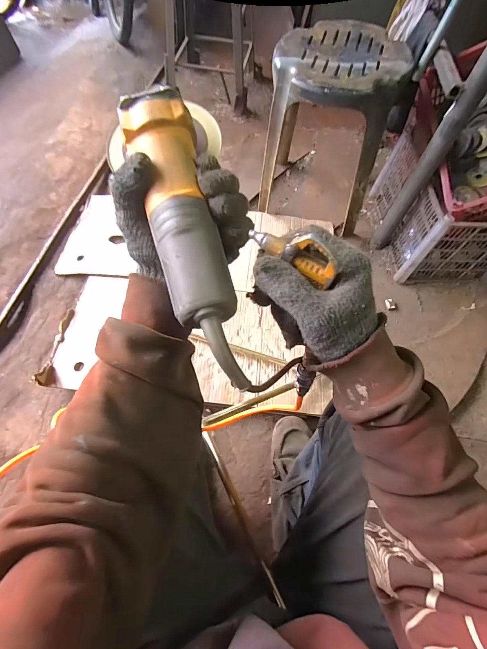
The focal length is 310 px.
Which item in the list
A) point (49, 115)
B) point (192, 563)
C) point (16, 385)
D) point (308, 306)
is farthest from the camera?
point (49, 115)

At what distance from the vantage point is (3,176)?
111.8cm

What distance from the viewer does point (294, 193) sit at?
1.104 m

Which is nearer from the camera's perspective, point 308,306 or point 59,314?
point 308,306

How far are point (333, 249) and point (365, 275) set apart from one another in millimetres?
34

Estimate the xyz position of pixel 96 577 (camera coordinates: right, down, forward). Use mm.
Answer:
(-105, 181, 223)

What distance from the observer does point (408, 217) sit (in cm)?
89.5

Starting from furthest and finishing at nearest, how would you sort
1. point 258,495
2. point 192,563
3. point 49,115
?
point 49,115 > point 258,495 > point 192,563

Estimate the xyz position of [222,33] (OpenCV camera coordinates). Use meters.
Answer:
(-0.091, -1.292, 1.389)

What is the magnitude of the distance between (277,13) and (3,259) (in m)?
1.399

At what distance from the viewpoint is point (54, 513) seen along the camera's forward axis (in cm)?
23.5

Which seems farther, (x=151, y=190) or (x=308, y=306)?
(x=151, y=190)

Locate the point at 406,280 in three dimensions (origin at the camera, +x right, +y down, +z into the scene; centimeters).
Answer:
(47.7, -13.0, 91.9)

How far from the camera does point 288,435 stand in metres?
0.695

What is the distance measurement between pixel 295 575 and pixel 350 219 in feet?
2.907

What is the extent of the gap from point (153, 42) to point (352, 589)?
1.990 metres

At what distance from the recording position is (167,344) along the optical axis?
0.298m

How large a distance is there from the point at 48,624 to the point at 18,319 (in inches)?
33.17

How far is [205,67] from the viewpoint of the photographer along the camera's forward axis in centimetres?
135.9

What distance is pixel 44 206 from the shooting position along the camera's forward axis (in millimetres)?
1048

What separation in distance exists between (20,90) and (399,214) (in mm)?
1742

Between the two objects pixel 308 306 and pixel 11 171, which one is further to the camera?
pixel 11 171

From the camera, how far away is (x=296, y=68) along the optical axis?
27.62 inches
